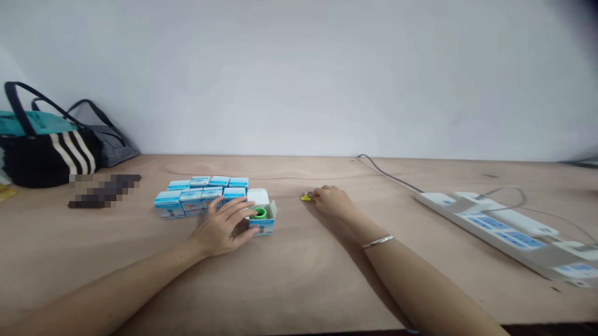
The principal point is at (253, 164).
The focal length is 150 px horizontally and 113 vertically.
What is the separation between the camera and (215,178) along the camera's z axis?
382 mm

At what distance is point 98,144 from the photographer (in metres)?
0.490

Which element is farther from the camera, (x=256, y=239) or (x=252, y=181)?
(x=252, y=181)

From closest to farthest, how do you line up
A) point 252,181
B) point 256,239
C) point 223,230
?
point 223,230, point 256,239, point 252,181

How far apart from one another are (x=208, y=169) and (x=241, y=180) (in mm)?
216

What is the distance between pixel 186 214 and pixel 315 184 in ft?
1.254

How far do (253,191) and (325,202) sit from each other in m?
0.161

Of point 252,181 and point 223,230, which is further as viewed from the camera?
point 252,181

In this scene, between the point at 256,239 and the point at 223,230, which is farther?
the point at 256,239

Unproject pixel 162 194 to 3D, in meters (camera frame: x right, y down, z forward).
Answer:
(-0.197, 0.086, 0.324)

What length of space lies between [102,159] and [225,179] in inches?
19.27

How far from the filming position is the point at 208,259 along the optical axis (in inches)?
9.80

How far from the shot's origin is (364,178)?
525 mm

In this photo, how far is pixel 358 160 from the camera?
2.200ft

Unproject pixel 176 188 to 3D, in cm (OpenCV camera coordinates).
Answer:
(-17.6, 7.1, 34.2)

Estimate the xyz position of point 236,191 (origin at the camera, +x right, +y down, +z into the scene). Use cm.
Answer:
(-4.0, 8.0, 34.0)

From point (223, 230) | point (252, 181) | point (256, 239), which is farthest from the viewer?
point (252, 181)

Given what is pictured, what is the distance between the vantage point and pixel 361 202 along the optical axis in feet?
1.336

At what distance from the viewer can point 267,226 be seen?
27.8 cm

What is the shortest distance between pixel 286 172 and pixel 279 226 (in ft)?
0.886

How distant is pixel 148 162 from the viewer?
0.571 meters

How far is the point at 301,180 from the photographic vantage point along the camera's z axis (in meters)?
0.497

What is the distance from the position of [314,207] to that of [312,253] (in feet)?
0.443
